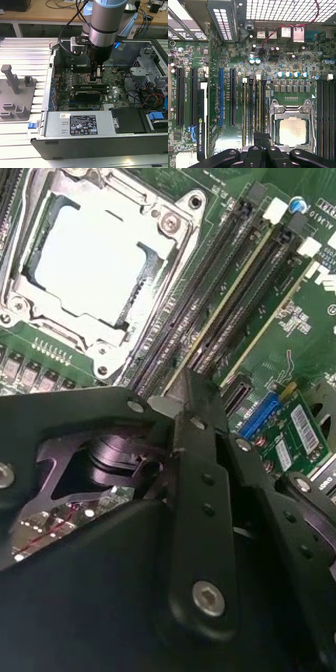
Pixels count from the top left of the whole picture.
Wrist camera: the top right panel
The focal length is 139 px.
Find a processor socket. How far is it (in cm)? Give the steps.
Pixel: (292, 131)
Edge pixels: (268, 125), (314, 126)
Span in pixels = sqrt((314 - 268)^2 + (126 - 125)^2) = 46 px
Actual span ≈ 7.6 cm
Depth = focal length * actual span / span in pixels = 139 * 7.6 / 46 = 23.0 cm
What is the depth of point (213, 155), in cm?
10.1
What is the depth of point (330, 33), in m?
0.210
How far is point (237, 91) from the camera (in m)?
0.224
